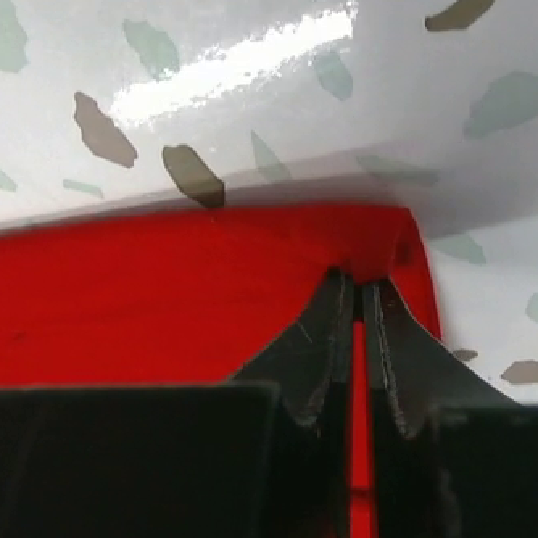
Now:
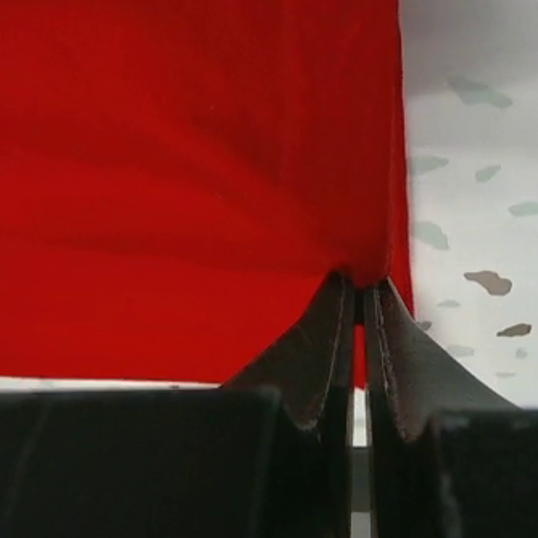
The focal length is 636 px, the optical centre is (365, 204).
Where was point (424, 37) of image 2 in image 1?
hidden
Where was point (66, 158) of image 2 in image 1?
hidden
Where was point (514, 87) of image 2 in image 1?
out of view
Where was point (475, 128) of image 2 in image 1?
out of view
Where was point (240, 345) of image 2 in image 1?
out of view
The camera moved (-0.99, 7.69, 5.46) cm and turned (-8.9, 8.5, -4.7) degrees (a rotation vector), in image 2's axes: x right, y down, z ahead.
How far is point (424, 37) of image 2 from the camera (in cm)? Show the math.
Match in image 1: hidden, so can't triangulate
Depth by eye ~ 15.6 cm
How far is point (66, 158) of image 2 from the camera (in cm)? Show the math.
Match in image 1: hidden, so can't triangulate
Depth by eye ~ 18.1 cm
